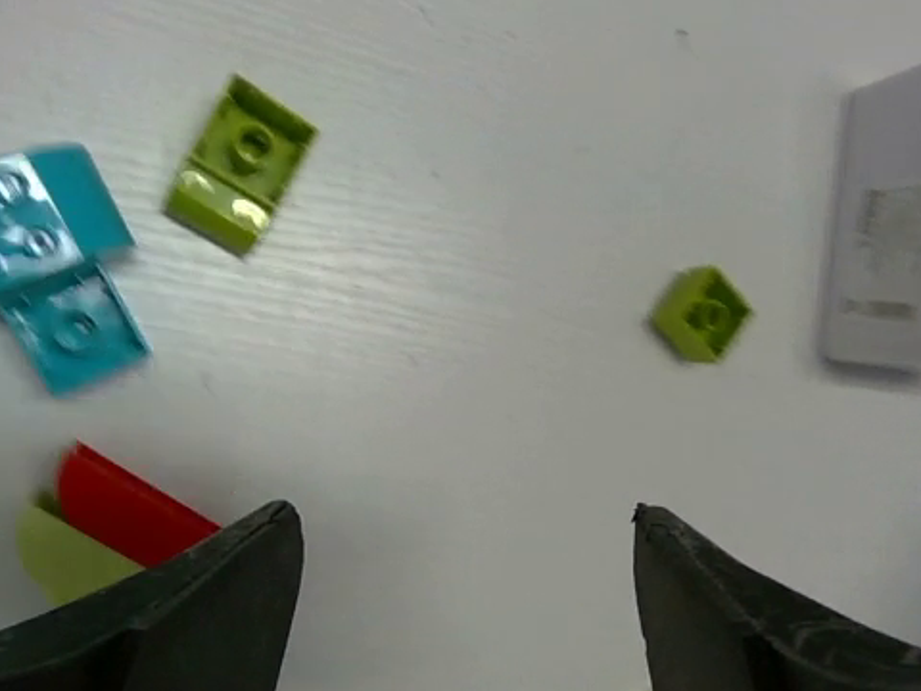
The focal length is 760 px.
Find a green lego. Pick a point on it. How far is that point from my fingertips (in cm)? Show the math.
Where the fingertips would meet: pixel (465, 522), depth: about 14.9 cm
Green lego: pixel (235, 175), depth: about 24.8 cm
Ahead = object depth - fingertip depth = 24.8 - 14.9 = 9.9 cm
Right of the fingertips: about -8.0 cm
Down from the fingertips: about -10.3 cm
Total distance = sqrt(ahead^2 + right^2 + down^2) = sqrt(9.9^2 + (-8.0)^2 + (-10.3)^2) = 16.4 cm
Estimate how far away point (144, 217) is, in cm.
25.3
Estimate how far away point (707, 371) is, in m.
0.367
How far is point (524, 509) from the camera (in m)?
0.330
